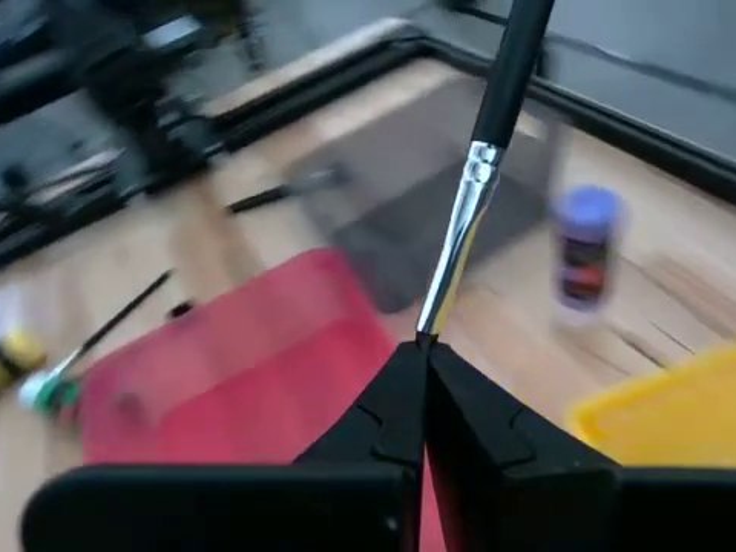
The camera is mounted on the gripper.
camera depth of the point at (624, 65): 2125 mm
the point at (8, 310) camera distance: 517 mm
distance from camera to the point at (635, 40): 2235 mm
